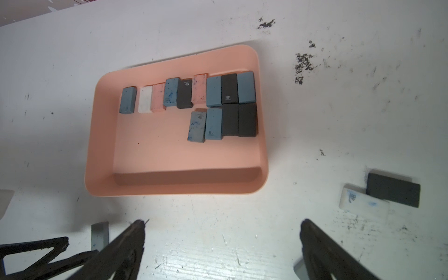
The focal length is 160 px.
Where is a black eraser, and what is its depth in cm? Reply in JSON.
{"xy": [392, 190], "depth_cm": 18.0}
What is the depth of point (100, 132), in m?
0.26
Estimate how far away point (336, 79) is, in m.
0.22
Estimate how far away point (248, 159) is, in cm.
22.8
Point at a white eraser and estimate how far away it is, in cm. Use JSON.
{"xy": [364, 201], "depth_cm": 18.4}
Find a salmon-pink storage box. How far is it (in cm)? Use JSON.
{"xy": [176, 189], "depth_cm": 22.2}
